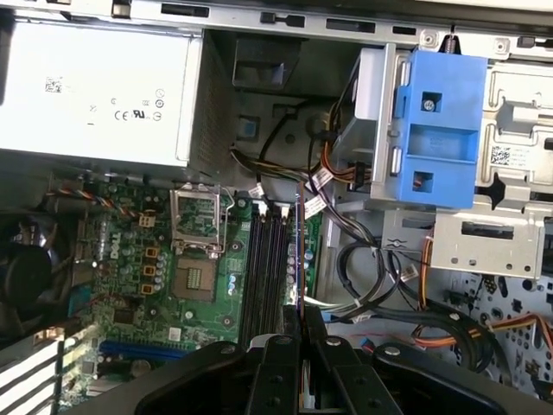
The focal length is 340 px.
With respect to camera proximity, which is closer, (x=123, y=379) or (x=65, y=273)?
(x=65, y=273)

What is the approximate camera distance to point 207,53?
209 millimetres

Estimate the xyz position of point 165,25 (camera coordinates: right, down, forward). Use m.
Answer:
(-0.064, -0.106, 0.194)

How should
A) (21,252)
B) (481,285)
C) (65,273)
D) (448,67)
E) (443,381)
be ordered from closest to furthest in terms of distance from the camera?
(443,381) → (448,67) → (21,252) → (65,273) → (481,285)

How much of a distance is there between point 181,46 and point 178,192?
5.90 inches

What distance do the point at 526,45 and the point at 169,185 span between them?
1.007 feet

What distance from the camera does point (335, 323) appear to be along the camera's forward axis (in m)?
0.348

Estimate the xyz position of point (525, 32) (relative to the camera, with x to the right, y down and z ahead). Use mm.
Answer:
(136, -98, 185)

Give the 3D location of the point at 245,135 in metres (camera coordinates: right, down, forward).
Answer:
(-0.032, -0.078, 0.351)

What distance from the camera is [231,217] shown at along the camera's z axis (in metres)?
0.339

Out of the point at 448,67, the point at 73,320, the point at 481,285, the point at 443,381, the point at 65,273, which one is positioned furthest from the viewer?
the point at 73,320

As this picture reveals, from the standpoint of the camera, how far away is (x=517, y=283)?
0.866 feet

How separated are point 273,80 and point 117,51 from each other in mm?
94

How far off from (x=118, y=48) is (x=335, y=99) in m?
0.204

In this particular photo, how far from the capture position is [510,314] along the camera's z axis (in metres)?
0.269

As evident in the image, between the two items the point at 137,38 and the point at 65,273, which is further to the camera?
the point at 65,273

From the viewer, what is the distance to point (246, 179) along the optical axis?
0.350 metres

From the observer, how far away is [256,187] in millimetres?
345

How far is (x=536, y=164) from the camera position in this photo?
190mm

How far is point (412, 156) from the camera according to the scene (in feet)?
0.595

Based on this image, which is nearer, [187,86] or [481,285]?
[187,86]

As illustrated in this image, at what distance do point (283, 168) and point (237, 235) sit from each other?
0.267 feet

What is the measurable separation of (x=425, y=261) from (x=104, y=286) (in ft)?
1.006
